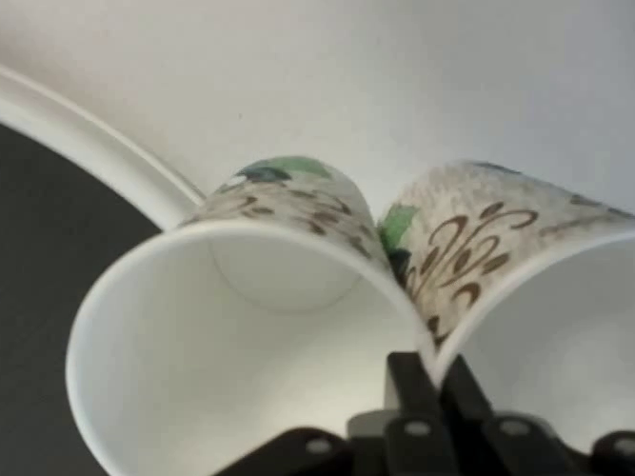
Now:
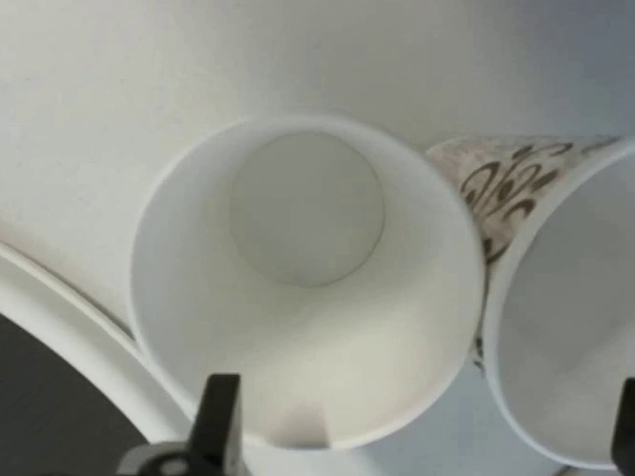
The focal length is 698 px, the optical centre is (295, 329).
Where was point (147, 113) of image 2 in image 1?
out of view
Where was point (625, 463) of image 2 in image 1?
on the gripper
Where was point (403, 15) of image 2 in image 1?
out of view
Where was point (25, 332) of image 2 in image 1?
[116, 198]
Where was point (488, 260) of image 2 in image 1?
moved
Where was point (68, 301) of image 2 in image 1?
[156, 167]
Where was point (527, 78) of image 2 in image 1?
out of view
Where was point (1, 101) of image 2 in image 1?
out of view
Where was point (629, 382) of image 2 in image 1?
on the gripper
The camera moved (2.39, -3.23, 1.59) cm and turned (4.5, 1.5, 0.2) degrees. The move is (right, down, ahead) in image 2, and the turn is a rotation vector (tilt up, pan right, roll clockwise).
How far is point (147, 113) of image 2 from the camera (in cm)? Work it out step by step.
Same point in image 1: out of view, so can't triangulate
Depth by eye ≈ 26.6 cm
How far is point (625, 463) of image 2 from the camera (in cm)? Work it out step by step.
Same point in image 1: it moves with the camera, so can't triangulate
Depth by eye ≈ 15.6 cm
